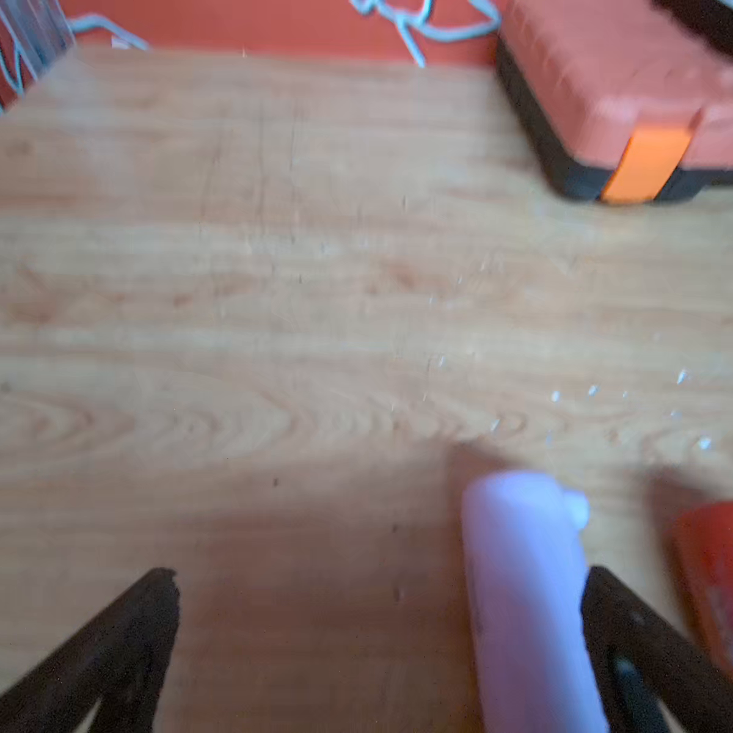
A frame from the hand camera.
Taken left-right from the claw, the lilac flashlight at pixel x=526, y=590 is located 4 centimeters to the right.
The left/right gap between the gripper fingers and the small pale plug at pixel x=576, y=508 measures 7 centimeters to the right.
